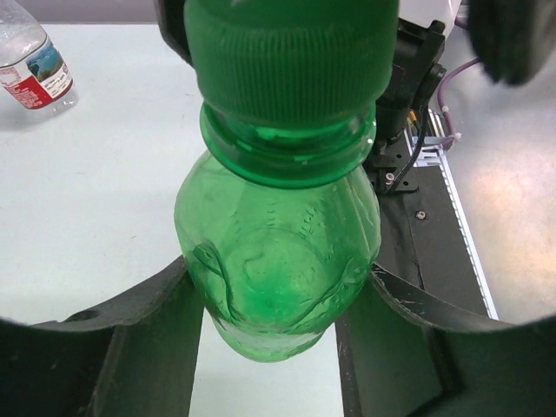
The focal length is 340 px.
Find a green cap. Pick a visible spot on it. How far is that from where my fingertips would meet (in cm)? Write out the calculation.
Where the fingertips would meet: pixel (276, 251), depth ≈ 14.9 cm
Green cap: pixel (287, 64), depth ≈ 4.9 cm
Forward = object depth − fingertip depth = 4.9 − 14.9 = -10.0 cm
Right of the fingertips ≈ 0.3 cm
Down from the fingertips ≈ -3.9 cm
Total distance = √(forward² + right² + down²) = √((-10.0)² + 0.3² + (-3.9)²) = 10.7 cm
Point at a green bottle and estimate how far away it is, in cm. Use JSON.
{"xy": [276, 216], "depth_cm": 7.9}
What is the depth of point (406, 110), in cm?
37.3
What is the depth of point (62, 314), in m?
0.325
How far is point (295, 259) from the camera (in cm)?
8.3
